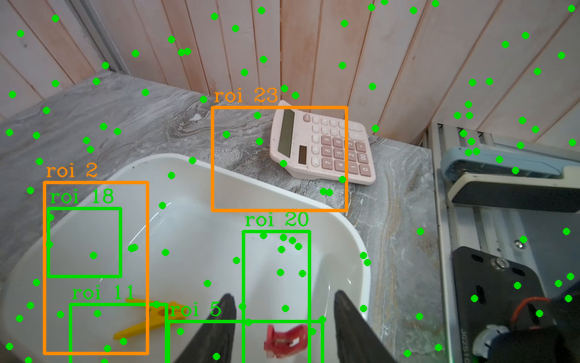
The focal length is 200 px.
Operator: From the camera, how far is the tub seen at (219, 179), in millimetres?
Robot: 212
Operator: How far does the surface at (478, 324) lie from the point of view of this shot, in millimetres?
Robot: 172
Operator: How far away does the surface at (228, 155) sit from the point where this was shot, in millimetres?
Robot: 310
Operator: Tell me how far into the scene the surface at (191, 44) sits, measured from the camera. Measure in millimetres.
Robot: 415
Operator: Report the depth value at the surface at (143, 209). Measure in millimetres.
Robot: 216
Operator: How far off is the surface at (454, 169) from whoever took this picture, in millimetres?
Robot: 258
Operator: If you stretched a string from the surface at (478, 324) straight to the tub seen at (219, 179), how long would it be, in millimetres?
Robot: 264
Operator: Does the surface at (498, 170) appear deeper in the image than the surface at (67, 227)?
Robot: Yes.
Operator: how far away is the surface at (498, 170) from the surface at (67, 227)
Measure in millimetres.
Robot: 445
